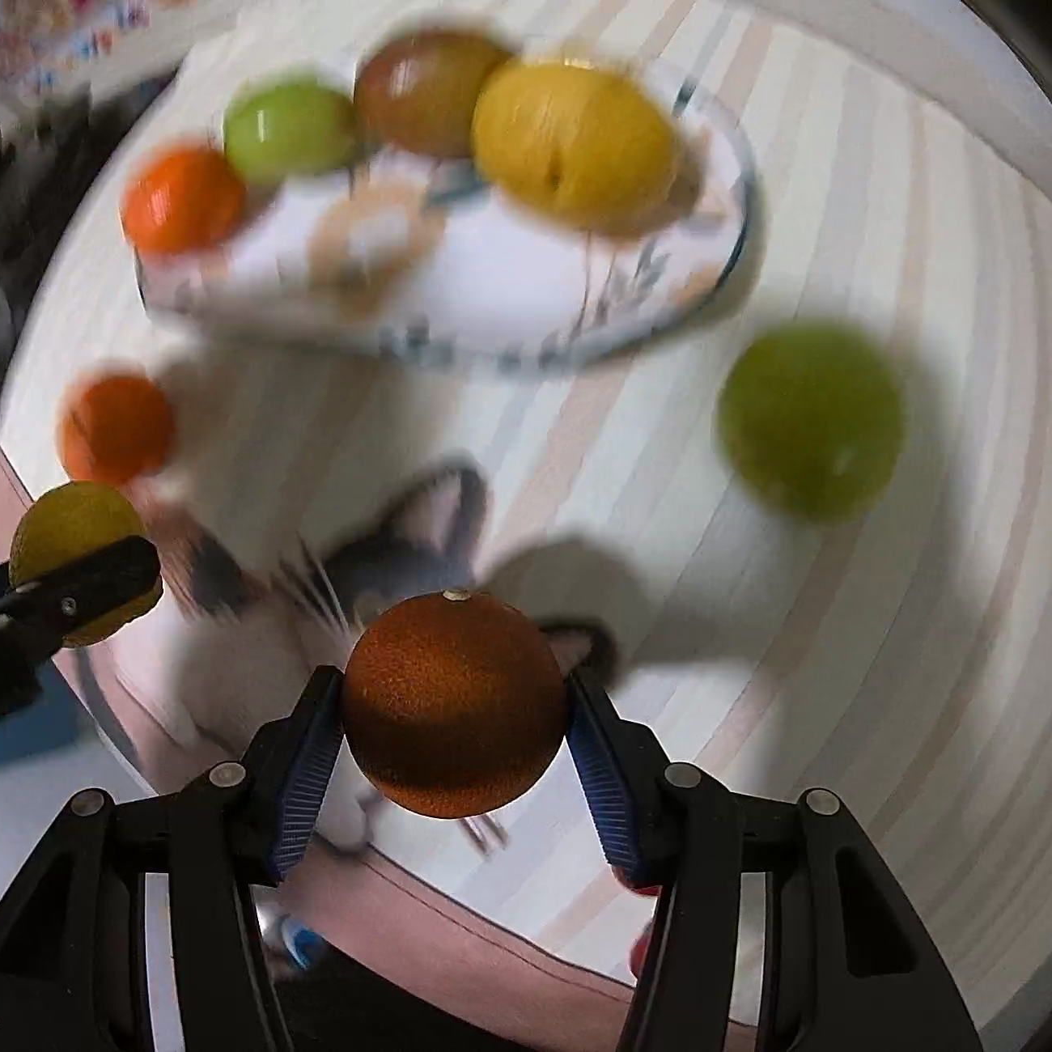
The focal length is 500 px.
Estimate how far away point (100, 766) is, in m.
1.38
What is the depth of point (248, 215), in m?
0.19
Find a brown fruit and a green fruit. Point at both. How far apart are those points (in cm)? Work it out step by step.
Brown fruit: pixel (454, 685), depth ≈ 9.6 cm
Green fruit: pixel (809, 403), depth ≈ 9.2 cm
Offset across the image ≈ 10.3 cm
Depth offset = 9.6 - 9.2 = 0.4 cm
Straight-line distance = √(offset across the image² + depth offset²) = √(10.3² + 0.4²) = 10.3 cm
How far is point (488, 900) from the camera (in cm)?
16.7
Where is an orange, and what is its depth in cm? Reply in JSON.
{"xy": [116, 429], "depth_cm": 18.0}
